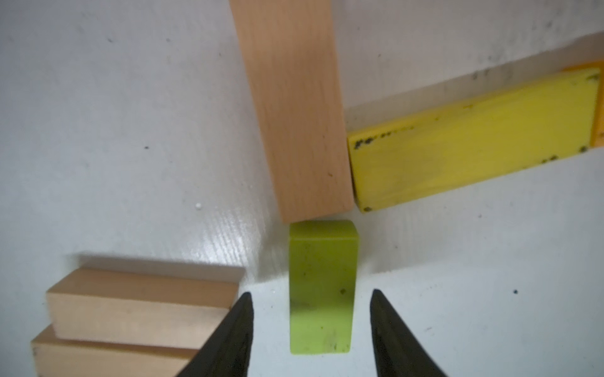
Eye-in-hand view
With the surface at (306,15) set to zero depth, the surface at (255,242) sits at 0.04 m.
The surface at (232,168) lies at roughly 0.09 m from the camera.
Between the surface at (466,332) and the surface at (83,344), the more distant from the lens is the surface at (466,332).
In the real scene, the surface at (306,15) and the surface at (255,242) are separated by 0.09 m, point to point.
